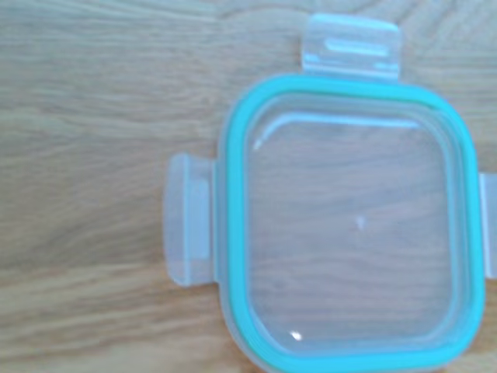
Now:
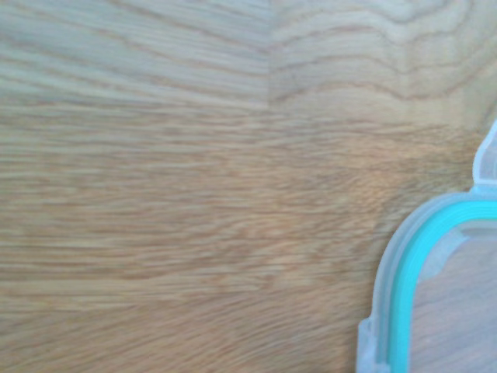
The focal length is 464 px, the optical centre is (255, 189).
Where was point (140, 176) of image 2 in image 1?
[136, 58]
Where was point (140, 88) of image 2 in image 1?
[134, 9]
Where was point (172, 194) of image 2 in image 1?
[156, 70]
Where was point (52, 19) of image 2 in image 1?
out of view
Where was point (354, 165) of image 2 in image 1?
[284, 58]
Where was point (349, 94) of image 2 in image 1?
[276, 12]
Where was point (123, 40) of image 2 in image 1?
out of view
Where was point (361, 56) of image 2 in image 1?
out of view
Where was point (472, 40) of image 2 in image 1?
out of view
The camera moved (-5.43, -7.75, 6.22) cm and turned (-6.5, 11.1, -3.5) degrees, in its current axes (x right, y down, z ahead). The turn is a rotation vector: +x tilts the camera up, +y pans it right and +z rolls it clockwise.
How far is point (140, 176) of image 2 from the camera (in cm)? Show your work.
Match in image 1: (136, 58)
Lens distortion: small
Without the rotation = (136, 58) rotated by (6.5, -11.1, 3.5) degrees = (37, -24)
Parallax in y = -24 − 176 = -200 px
Pixels from centre = -24 − 189 = -213 px
Depth = (focal length × move down − pixels from centre × move ahead) / parallax = (464 × (-7.75) − (-213) × 6.22) / (-200) = (-3596 − (-1324.86)) / (-200) = -2271.14 / (-200) = 11.4 cm
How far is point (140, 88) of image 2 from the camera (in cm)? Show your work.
Match in image 1: (134, 9)
Lens distortion: small
Without the rotation = (134, 9) rotated by (6.5, -11.1, 3.5) degrees = (36, -82)
Parallax in y = -82 − 88 = -170 px
Pixels from centre = -82 − 189 = -271 px
Depth = (focal length × move down − pixels from centre × move ahead) / parallax = (464 × (-7.75) − (-271) × 6.22) / (-170) = (-3596 − (-1685.62)) / (-170) = -1910.38 / (-170) = 11.2 cm
